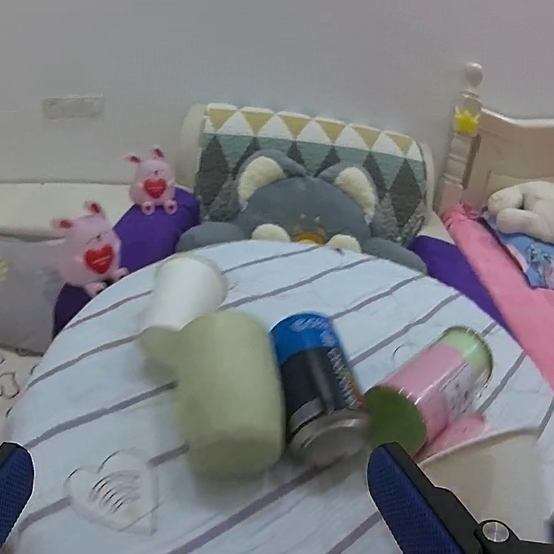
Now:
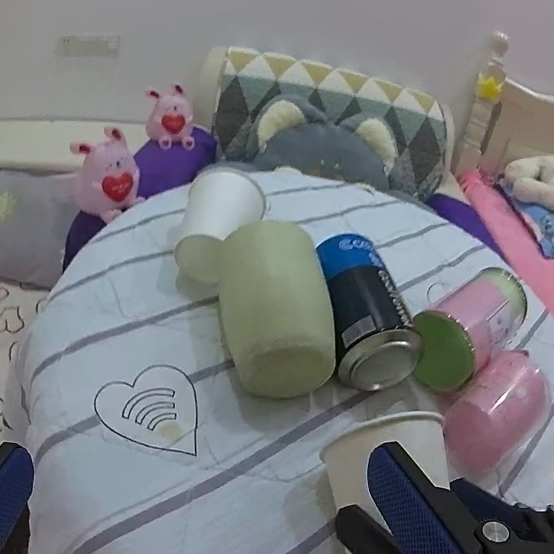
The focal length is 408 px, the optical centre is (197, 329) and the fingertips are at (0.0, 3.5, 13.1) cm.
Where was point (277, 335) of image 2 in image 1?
[222, 427]
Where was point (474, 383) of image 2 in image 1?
[427, 452]
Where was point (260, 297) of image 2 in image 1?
[210, 389]
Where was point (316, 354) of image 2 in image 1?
[259, 442]
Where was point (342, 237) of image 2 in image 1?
[296, 318]
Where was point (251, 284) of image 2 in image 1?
[202, 376]
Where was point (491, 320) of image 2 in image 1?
[446, 388]
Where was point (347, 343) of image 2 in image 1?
[297, 424]
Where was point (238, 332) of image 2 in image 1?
[191, 421]
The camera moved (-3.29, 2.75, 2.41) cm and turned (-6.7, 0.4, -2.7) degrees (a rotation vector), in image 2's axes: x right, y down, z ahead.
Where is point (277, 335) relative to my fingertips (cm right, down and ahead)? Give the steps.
Match in image 1: (222, 427)
Lens distortion: small
Without the rotation = (222, 427) rotated by (6.7, -0.4, 2.7) degrees = (215, 379)
Disparity in x = 215 - 277 = -62 px
Pixels from centre = 215 - 197 = 18 px
Depth = (focal length * move right - pixels from centre * move ahead) / disparity = (408 * (-3.29) - 18 * 2.41) / (-62) = (-1342.32 - 43.38) / (-62) = -1385.7 / (-62) = 22.4 cm
Right of the camera = (x - centre x) * depth / focal length = (277 - 197) * 22.4 / 408 = 4.4 cm
Down from the camera = (y - centre y) * depth / focal length = (335 - 329) * 22.4 / 408 = 0.3 cm
From the fingertips = (right, down, depth) - fingertips = (4.4, 0.3, 22.4) - (0.0, 3.5, 13.1) = (4.4, -3.2, 9.3) cm
If I closed now, would that point be between the fingertips? no
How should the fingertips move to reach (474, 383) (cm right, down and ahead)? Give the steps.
Match in image 1: (427, 452)
Lens distortion: too large to triangulate
Estimated depth: about 22.8 cm
Right of the camera: about 18.8 cm
Down from the camera: about 3.7 cm
From the fingertips = (right, down, depth) - fingertips = (18.8, 3.7, 22.8) - (0.0, 3.5, 13.1) = (18.8, 0.2, 9.7) cm
If I closed now, would that point be between the fingertips? no
